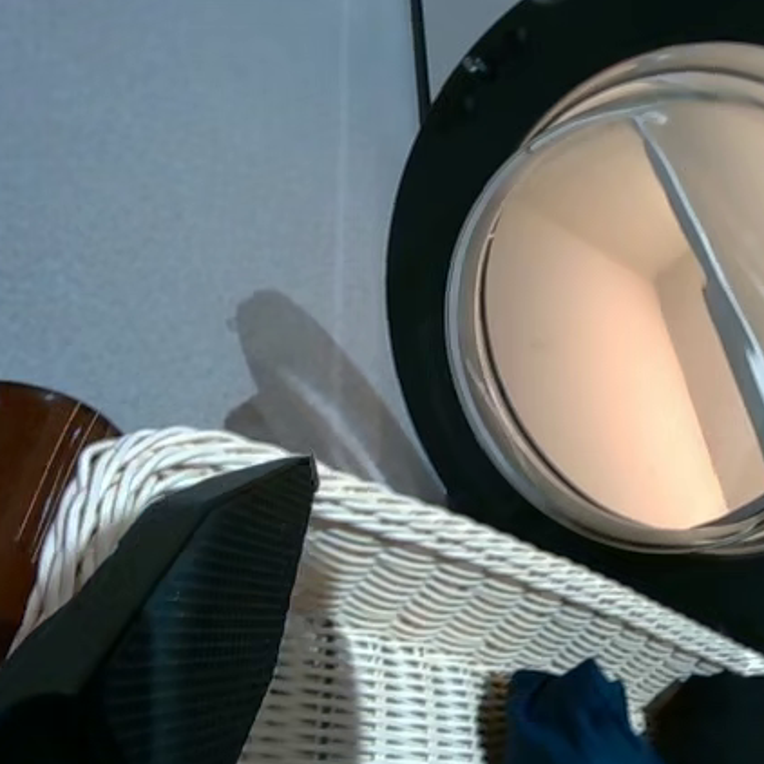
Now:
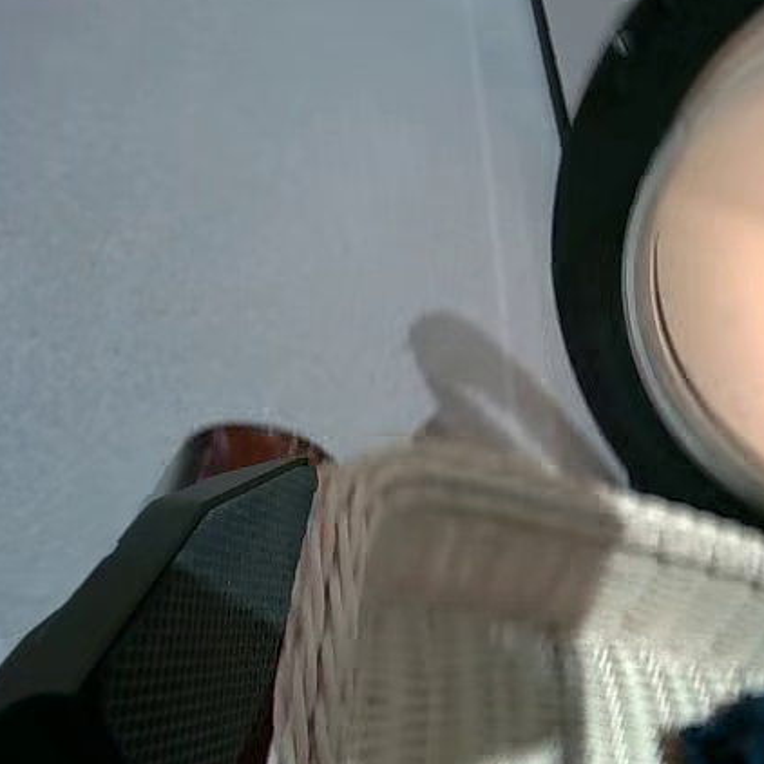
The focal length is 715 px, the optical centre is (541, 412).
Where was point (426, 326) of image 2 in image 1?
[255, 306]
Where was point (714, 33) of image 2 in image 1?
[569, 75]
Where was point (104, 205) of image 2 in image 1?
out of view
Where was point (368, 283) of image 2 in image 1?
[196, 250]
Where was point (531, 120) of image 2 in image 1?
[393, 113]
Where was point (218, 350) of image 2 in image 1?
[6, 297]
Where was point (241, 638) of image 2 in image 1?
on the gripper
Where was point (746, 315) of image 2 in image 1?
[567, 341]
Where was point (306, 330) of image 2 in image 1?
[118, 290]
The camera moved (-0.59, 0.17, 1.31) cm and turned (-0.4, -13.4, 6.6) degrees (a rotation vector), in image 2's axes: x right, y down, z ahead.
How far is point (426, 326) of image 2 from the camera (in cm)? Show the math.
Same point in image 1: (255, 306)
Lens distortion: small
With the camera's turn undone = (255, 306) rotated by (0.4, 13.4, -6.6) degrees = (425, 330)
Parallax in y = 330 - 326 = 4 px, too small to triangulate
Depth ≈ 80.6 cm
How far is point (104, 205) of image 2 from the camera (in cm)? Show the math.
Same point in image 1: out of view, so can't triangulate
Depth ≈ 68.7 cm
